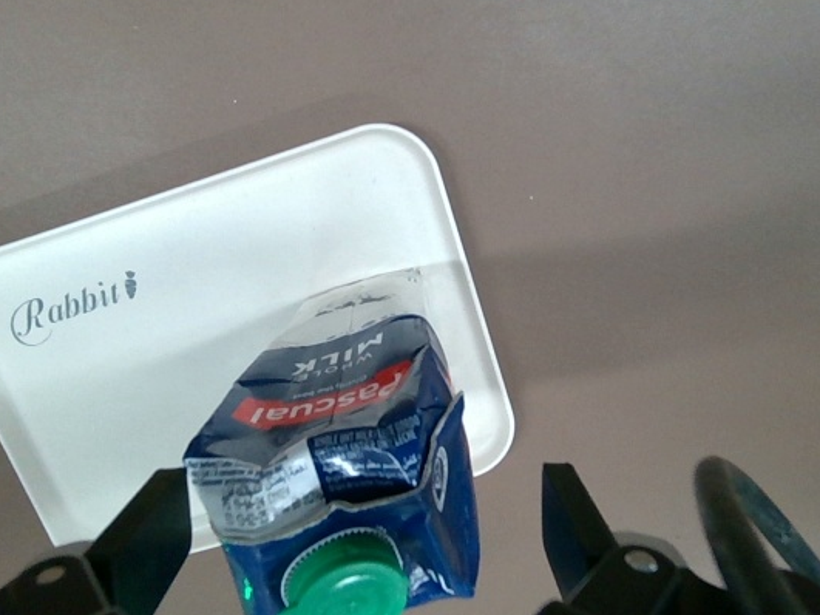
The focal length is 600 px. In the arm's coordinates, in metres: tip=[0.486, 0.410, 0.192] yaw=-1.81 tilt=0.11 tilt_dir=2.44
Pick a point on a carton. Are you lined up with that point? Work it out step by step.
Carton: pixel (332, 458)
Going straight down, the gripper lands at: (365, 475)
Offset right in the picture: about -0.006 m
Offset up in the picture: about 0.013 m
Picture right, in the arm's axes = (cos(yaw), sin(yaw)) = (cos(-1.81), sin(-1.81)) = (-0.237, -0.972)
Picture up, in the arm's axes = (-sin(yaw), cos(yaw)) = (0.972, -0.237)
Move = offset right * picture right + offset up * picture up = -0.006 * (-0.237, -0.972) + 0.013 * (0.972, -0.237) = (0.014, 0.003) m
Goal = tip + move = (0.486, 0.410) + (0.014, 0.003) = (0.500, 0.413) m
Distance to move = sqrt(0.014^2 + 0.003^2) = 0.014 m
Lined up (within 0.02 m)? 0.014 < 0.02, so yes
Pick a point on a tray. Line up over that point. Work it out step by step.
Tray: pixel (139, 332)
Going straight down, the gripper lands at: (365, 475)
Offset right in the picture: about -0.154 m
Offset up in the picture: about -0.023 m (as if seen from straight overhead; perspective puts the point's pixel above the landing spot)
Picture right, in the arm's axes = (cos(yaw), sin(yaw)) = (cos(-1.81), sin(-1.81)) = (-0.237, -0.972)
Picture up, in the arm's axes = (-sin(yaw), cos(yaw)) = (0.972, -0.237)
Move = offset right * picture right + offset up * picture up = -0.154 * (-0.237, -0.972) + (-0.023) * (0.972, -0.237) = (0.014, 0.155) m
Goal = tip + move = (0.486, 0.410) + (0.014, 0.155) = (0.500, 0.565) m
Distance to move = sqrt(0.014^2 + 0.155^2) = 0.156 m
Lined up to begin with (within 0.02 m)? 0.156 >= 0.02, so no
